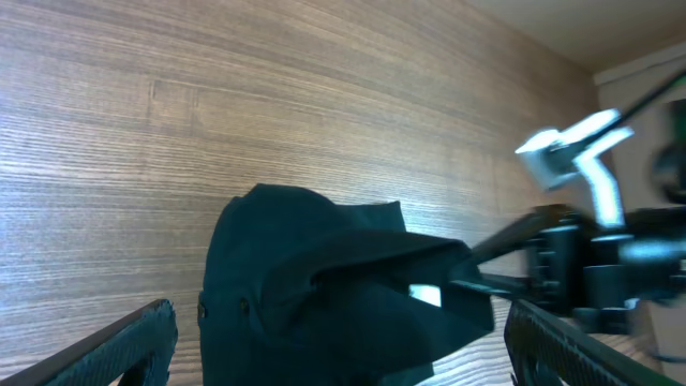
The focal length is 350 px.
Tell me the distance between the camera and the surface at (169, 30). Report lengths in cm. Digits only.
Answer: 32.4
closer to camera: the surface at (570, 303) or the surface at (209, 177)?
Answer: surface at (570, 303)
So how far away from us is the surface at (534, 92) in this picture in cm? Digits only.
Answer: 67.9
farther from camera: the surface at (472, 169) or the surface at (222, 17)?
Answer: surface at (472, 169)
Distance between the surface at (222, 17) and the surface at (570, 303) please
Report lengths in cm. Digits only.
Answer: 39.6
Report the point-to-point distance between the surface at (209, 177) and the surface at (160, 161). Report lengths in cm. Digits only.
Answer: 4.2
